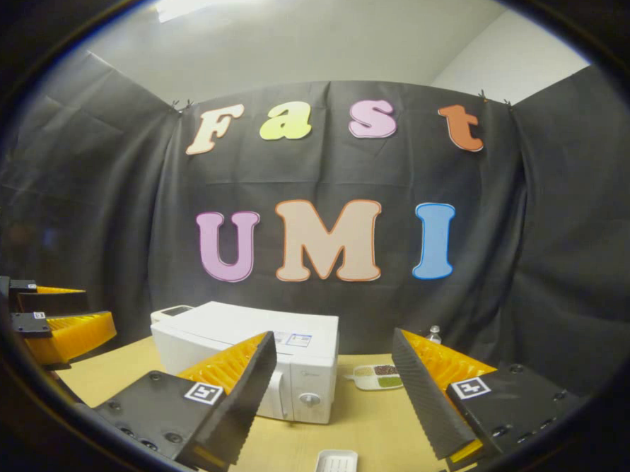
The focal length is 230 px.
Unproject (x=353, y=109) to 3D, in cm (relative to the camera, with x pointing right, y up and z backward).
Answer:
(14.4, 57.2, -75.5)

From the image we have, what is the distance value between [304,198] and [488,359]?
3.718 ft

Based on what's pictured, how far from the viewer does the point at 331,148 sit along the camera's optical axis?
0.759 m

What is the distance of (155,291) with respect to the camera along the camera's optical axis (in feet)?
2.664

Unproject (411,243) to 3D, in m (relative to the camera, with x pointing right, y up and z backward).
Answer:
(0.328, -0.028, -0.714)

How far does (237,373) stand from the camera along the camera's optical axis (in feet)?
0.303

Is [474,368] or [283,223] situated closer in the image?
[474,368]

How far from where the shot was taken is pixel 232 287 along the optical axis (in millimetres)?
793

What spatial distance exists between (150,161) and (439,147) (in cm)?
123.5

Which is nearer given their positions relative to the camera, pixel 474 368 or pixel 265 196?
pixel 474 368

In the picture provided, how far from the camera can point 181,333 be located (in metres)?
0.383

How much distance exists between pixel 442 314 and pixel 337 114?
0.961 meters

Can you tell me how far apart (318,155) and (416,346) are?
2.524ft

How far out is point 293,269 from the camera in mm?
761

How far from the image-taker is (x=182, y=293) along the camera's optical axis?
826 mm

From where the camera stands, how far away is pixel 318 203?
2.480 ft

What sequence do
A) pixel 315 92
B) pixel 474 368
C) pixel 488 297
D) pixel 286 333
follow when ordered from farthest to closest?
pixel 315 92
pixel 488 297
pixel 286 333
pixel 474 368
